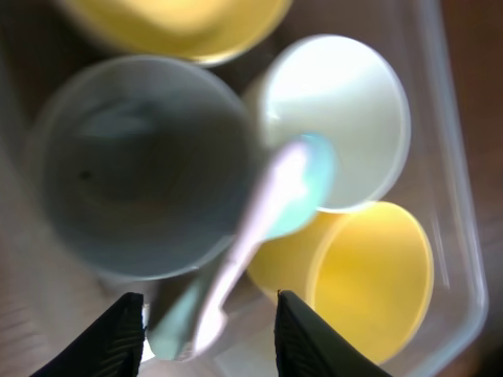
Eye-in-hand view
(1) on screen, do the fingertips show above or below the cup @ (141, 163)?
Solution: below
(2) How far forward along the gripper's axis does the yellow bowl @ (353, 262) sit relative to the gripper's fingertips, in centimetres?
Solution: about 9.0 cm
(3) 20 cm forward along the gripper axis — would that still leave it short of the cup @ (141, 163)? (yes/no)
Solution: no
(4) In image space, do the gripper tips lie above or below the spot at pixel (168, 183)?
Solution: below
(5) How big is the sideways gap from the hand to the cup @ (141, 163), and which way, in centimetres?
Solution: 3.3 cm left
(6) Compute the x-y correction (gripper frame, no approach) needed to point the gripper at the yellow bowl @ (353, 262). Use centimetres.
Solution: 9.0 cm right, 5.4 cm down
